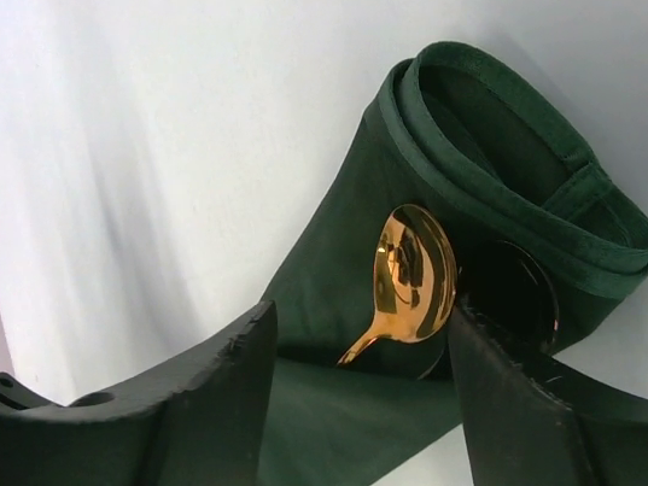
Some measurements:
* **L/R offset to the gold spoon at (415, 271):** right 0.016 meters
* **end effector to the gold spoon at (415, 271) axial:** 0.007 meters
